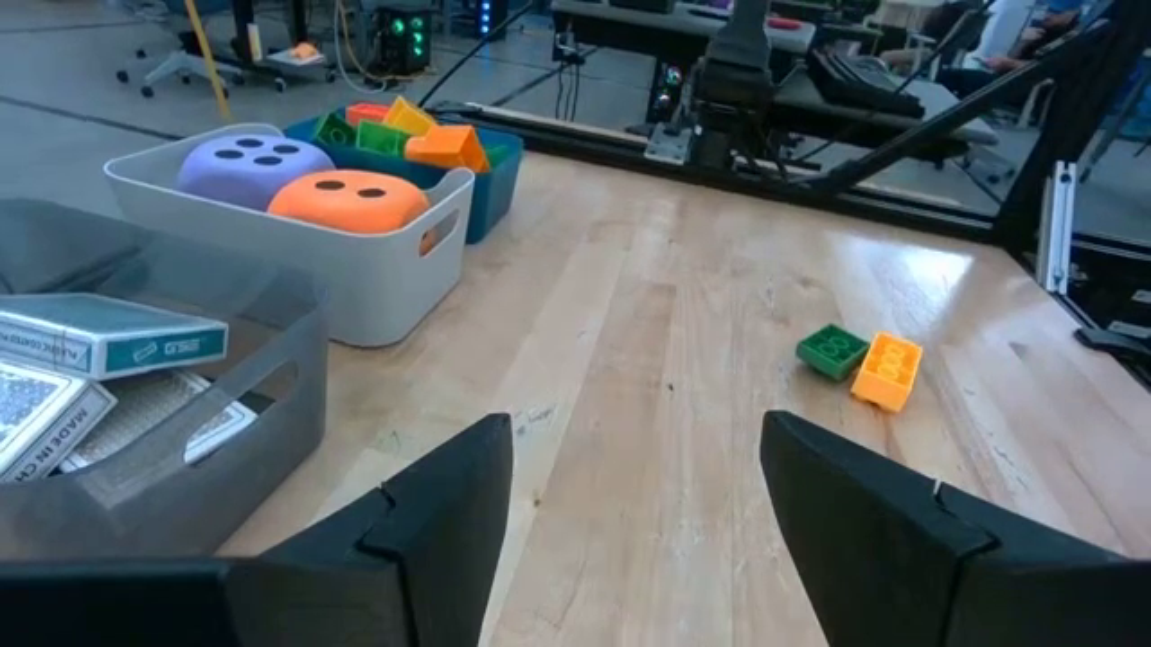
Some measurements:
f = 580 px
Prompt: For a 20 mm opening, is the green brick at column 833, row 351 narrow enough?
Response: no

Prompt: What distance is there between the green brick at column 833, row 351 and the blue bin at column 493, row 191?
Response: approx. 300 mm

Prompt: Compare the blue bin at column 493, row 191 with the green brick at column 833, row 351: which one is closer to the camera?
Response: the green brick

